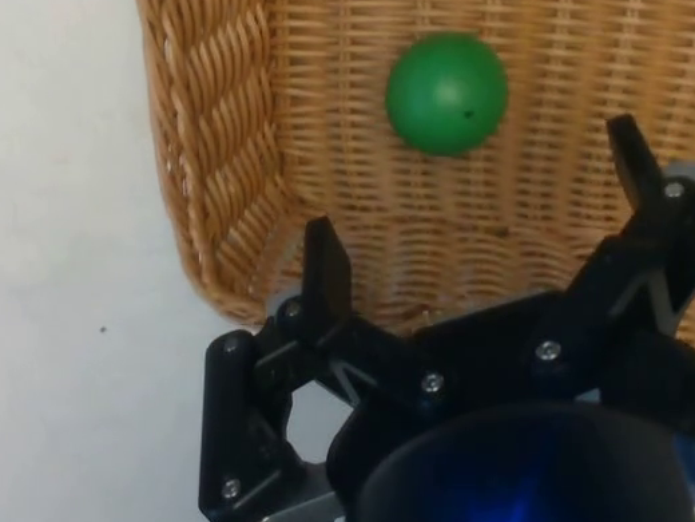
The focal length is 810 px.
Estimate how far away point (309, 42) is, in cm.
31.3
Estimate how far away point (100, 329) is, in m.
0.41
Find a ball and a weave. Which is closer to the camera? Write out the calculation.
Ball: pixel (447, 91), depth ≈ 27.6 cm
Weave: pixel (207, 163), depth ≈ 30.5 cm
Depths: 27.6 < 30.5
Closer: ball
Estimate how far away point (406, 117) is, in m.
0.29
